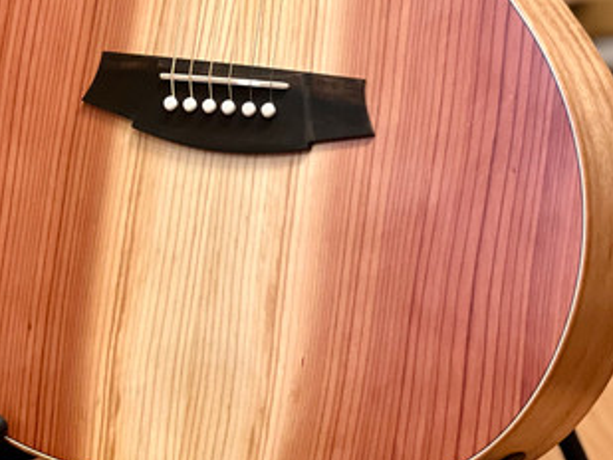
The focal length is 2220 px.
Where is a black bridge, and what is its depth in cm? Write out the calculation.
Pixel: (231, 104)
Edges: (90, 88), (369, 121)
Size in pixels = √((369 − 90)² + (121 − 88)²) = 281 px
Real size ≈ 15.0 cm
Depth = focal length × real size / size in pixels = 2220 × 15.0 / 281 = 118.5 cm
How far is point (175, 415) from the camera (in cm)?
116.3
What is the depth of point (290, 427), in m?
1.142
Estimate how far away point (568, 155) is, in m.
1.111
